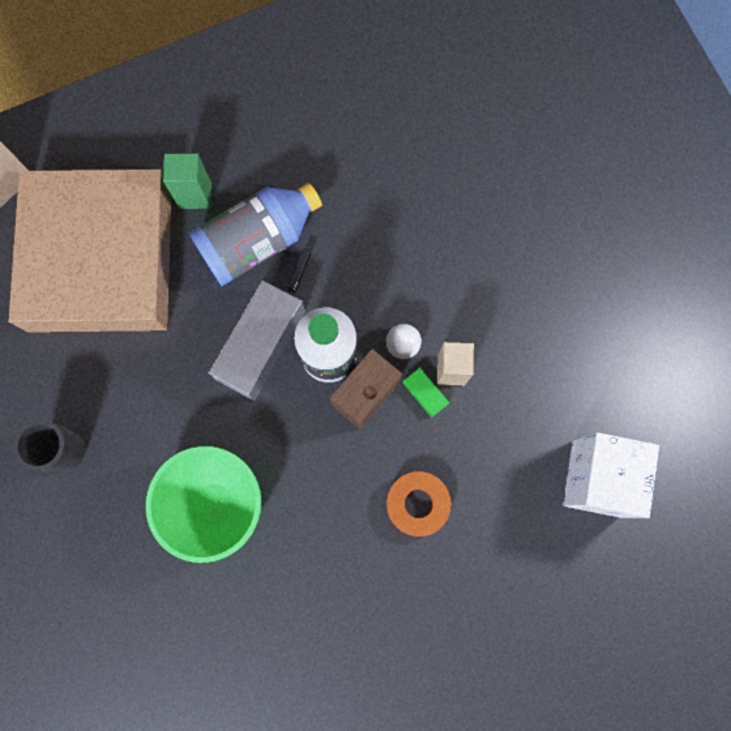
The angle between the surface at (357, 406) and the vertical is 89 deg.
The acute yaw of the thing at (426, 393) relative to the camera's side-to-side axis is 51 deg.
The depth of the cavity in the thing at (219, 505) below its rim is 57 mm.
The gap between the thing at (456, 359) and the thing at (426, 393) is 5 mm.
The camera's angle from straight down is 11 deg.
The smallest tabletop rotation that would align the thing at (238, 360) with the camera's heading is 27 deg.
